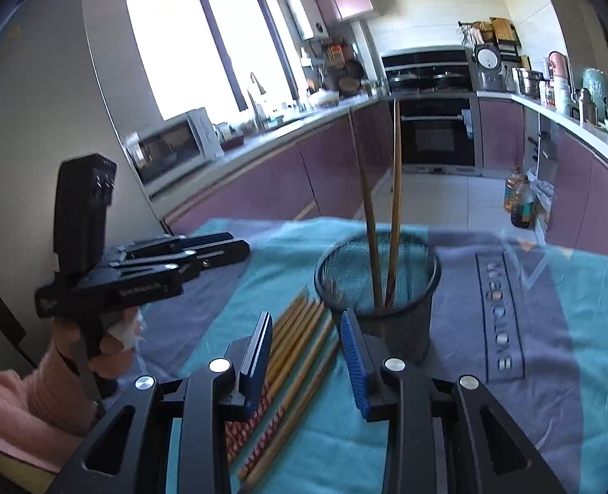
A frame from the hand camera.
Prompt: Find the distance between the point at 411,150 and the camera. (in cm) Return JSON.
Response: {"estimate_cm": 213.2}

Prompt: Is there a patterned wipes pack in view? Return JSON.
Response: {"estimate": false}

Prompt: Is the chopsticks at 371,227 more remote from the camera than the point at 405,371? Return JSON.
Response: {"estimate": true}

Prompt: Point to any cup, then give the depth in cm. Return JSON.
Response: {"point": [406, 329], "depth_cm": 14.8}

